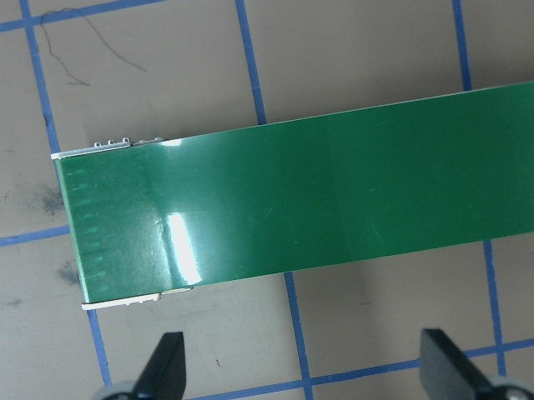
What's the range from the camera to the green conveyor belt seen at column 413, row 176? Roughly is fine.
Close to 386 mm.
